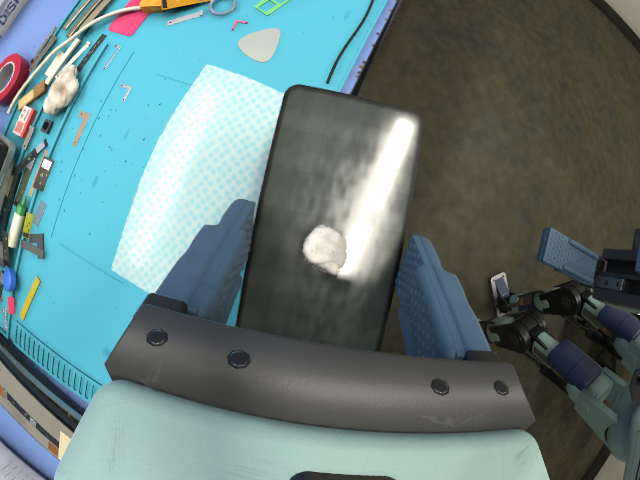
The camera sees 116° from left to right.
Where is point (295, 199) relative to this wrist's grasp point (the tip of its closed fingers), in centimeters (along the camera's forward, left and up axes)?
(0.0, 1.6, 2.1)

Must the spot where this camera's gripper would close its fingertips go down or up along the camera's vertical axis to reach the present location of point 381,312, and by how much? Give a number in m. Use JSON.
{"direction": "down", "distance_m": 0.036}

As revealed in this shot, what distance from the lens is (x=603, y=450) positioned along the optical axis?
3.666ft

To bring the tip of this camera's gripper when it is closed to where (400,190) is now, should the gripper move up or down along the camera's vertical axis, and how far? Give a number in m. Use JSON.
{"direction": "up", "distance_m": 0.027}

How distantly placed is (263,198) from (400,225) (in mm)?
70

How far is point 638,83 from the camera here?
1.131 meters

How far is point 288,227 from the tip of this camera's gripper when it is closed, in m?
0.021

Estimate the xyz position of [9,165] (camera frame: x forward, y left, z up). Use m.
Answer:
(0.185, 0.284, 0.068)

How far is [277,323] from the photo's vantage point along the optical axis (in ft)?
0.506

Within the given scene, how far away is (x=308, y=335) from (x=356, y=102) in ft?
0.402

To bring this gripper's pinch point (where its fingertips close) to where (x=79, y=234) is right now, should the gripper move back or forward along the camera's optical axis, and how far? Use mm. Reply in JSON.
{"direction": "forward", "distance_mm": 51}

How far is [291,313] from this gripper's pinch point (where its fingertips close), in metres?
0.040

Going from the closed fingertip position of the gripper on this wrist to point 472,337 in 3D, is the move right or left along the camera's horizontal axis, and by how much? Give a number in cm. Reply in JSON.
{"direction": "right", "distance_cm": 4.4}

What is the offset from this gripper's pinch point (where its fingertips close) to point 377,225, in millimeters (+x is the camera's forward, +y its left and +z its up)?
(3, -24, 9)

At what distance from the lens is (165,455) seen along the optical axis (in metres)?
0.037

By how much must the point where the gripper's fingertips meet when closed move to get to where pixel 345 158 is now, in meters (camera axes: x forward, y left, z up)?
(0.001, -0.008, 0.042)

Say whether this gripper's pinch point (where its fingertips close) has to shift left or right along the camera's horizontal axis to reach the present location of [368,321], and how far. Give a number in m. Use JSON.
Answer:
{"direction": "right", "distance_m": 0.020}

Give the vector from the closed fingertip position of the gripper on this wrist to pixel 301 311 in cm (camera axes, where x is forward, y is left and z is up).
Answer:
(0.1, 1.4, -3.4)

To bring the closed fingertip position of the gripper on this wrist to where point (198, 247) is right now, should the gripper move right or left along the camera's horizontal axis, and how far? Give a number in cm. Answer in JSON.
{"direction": "left", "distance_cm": 4.6}

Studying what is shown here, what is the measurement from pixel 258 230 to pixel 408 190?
3.08 inches
